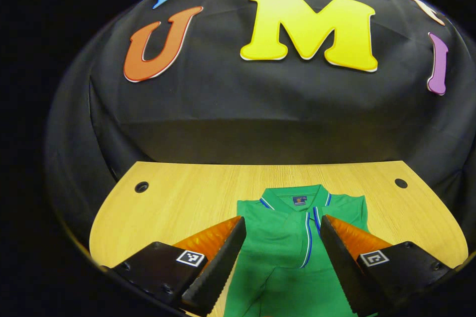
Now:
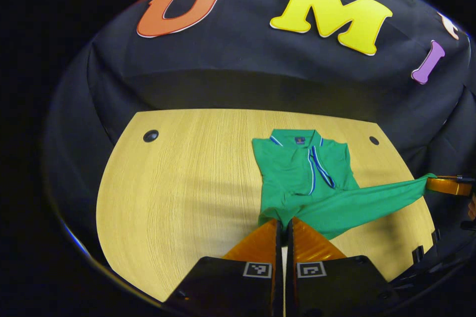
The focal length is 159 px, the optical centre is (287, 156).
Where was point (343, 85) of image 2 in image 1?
[349, 119]
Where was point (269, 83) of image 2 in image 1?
[255, 130]
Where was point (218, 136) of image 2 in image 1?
[203, 195]
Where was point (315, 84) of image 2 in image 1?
[313, 124]
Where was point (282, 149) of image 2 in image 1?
[273, 213]
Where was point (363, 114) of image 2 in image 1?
[383, 152]
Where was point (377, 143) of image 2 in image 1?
[405, 185]
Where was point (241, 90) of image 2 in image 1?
[226, 141]
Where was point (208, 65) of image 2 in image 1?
[186, 114]
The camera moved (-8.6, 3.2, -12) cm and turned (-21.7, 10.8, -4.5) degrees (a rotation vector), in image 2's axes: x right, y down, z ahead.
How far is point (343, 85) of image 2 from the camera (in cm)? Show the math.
Match in image 1: (349, 119)
Lens distortion: too large to triangulate
Estimated depth ~ 48.7 cm
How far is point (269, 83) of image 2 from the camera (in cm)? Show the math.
Match in image 1: (255, 130)
Lens distortion: too large to triangulate
Estimated depth ~ 44.4 cm
